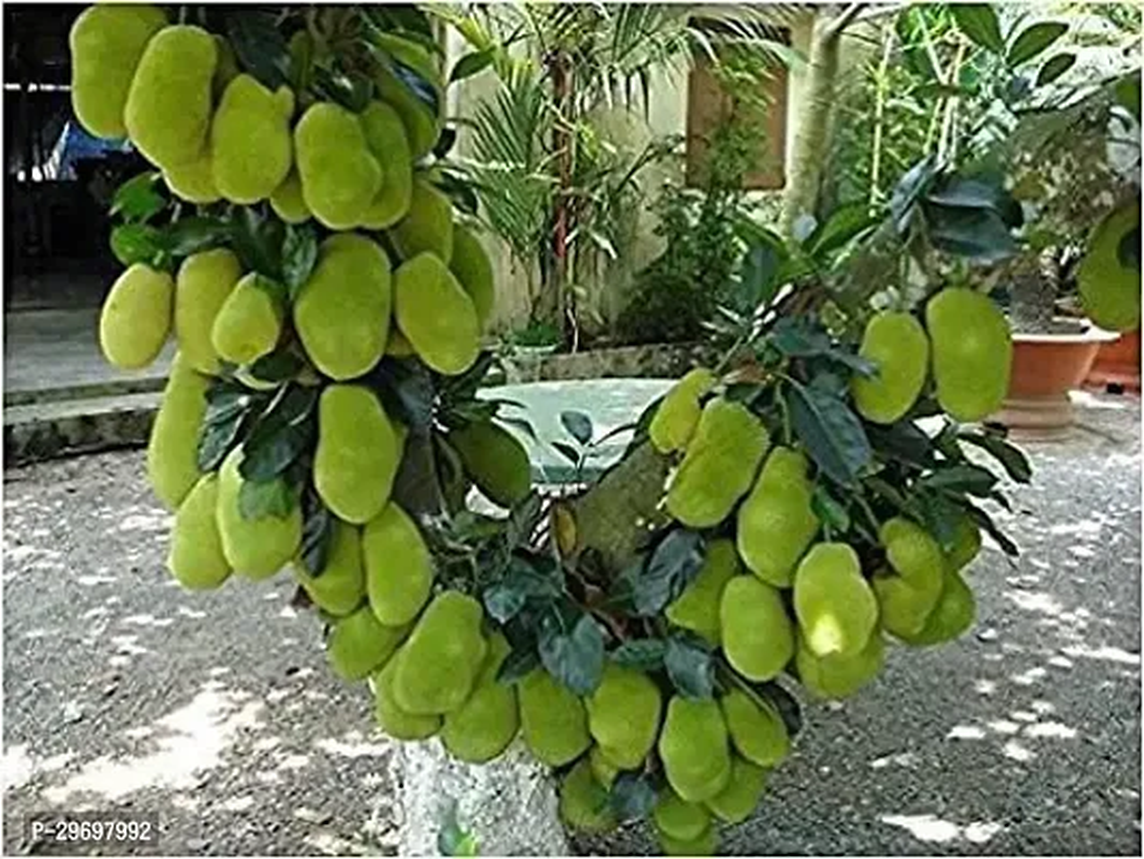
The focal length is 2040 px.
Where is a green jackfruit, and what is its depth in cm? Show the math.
Location: (177, 434)
Edge pixels: (168, 507), (181, 355)
Size in pixels = sqrt((181 - 168)^2 + (507 - 355)^2) = 153 px
True size ≈ 24.3 cm
Depth = focal length * true size / size in pixels = 2040 * 24.3 / 153 = 324.0 cm
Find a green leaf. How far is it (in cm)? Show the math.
Location: (829, 432)
Edge pixels: (793, 381), (859, 473)
Size in pixels = sqrt((859 - 793)^2 + (473 - 381)^2) = 113 px
True size ≈ 17.5 cm
Depth = focal length * true size / size in pixels = 2040 * 17.5 / 113 = 315.9 cm
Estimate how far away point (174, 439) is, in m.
3.24
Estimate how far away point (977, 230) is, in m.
3.07
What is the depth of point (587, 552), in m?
3.58
